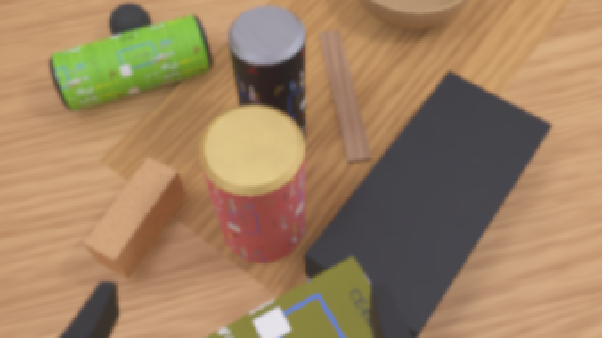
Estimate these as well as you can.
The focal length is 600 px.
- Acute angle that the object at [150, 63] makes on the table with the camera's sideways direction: 20 degrees
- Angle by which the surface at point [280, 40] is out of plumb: 89 degrees
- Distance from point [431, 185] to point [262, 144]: 14 cm
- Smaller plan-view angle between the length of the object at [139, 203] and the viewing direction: 29 degrees
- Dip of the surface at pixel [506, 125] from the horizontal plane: 0 degrees
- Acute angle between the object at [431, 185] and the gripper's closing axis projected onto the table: 53 degrees
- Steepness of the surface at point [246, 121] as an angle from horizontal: 0 degrees
